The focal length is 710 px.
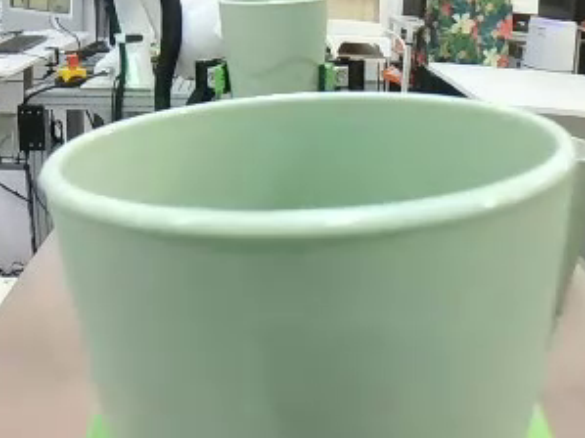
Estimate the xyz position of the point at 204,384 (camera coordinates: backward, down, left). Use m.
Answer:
(-0.081, 0.020, 0.010)

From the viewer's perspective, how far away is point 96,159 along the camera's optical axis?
0.11 m

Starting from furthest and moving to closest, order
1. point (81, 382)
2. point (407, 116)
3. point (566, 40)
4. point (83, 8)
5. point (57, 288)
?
point (566, 40), point (83, 8), point (57, 288), point (81, 382), point (407, 116)

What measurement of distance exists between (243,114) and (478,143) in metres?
0.04

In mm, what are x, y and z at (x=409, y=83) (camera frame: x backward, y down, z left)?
(-2316, -457, -398)

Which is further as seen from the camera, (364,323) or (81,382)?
(81,382)

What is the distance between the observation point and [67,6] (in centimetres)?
302.9

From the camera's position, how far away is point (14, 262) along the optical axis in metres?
2.44

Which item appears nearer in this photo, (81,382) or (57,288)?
(81,382)

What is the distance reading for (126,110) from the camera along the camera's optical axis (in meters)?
2.25

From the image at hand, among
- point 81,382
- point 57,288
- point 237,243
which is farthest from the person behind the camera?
point 57,288

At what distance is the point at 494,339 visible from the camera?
0.270ft

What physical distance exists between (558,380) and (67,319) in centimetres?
43.0

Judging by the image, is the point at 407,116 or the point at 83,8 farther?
the point at 83,8

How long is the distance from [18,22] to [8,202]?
1.26 m

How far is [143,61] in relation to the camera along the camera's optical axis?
2435mm

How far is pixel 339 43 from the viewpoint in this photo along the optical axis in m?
2.22

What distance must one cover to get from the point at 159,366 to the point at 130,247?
16mm

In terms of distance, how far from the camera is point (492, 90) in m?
1.79

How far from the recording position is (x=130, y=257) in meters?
0.08

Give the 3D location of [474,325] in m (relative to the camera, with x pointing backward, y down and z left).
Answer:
(-0.080, 0.013, -0.021)

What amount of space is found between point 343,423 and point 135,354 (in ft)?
0.09

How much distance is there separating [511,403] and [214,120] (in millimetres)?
75
